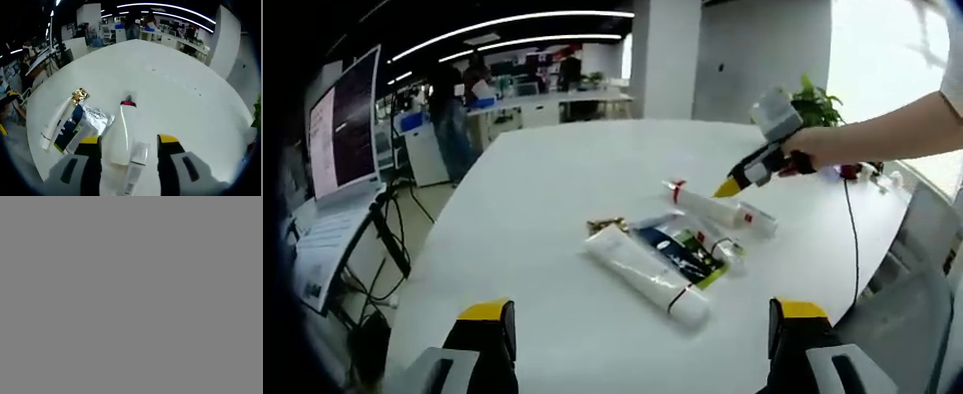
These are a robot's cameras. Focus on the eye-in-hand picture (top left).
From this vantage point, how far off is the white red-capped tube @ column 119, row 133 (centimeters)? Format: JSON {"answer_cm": 14.5}
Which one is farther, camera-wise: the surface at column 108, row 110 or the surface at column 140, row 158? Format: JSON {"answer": "surface at column 108, row 110"}
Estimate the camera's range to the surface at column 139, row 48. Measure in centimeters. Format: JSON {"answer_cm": 55.3}
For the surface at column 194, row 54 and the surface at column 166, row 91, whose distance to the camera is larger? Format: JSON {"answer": "surface at column 194, row 54"}
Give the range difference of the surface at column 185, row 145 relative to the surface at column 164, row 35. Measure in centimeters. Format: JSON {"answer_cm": -137.5}
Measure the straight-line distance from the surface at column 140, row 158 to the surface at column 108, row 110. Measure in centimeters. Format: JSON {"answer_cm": 14.1}
